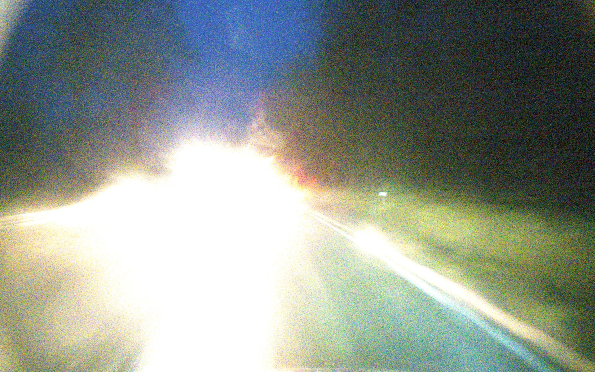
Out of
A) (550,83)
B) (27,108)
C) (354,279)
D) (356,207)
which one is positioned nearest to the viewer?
(354,279)

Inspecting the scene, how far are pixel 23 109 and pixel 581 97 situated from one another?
2050cm

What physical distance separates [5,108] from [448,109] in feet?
70.7

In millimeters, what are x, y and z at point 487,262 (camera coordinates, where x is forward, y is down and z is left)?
(8814, 1326, -3251)

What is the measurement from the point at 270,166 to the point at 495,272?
1619 centimetres

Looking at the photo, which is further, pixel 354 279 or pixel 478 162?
pixel 478 162

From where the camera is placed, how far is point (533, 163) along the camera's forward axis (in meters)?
13.6

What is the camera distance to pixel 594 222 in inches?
328

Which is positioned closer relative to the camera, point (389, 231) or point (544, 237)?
point (544, 237)

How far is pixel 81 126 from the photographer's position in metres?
26.0

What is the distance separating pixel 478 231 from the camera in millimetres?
11132

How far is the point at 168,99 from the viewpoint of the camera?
117ft

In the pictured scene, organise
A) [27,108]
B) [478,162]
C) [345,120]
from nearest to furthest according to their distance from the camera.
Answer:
[478,162], [27,108], [345,120]

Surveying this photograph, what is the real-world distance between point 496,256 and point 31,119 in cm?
1898

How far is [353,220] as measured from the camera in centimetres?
1759

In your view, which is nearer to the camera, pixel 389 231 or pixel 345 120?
pixel 389 231

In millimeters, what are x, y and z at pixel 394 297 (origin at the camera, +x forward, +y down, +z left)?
(6847, 1487, -1254)

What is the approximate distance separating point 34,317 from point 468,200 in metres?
13.0

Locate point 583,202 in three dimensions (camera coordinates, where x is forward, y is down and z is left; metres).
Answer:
(11.59, 0.43, -6.50)

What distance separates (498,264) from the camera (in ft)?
26.1

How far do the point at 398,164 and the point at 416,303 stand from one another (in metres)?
24.4

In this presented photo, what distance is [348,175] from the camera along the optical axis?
40.5 metres

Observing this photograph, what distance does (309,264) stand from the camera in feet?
31.2
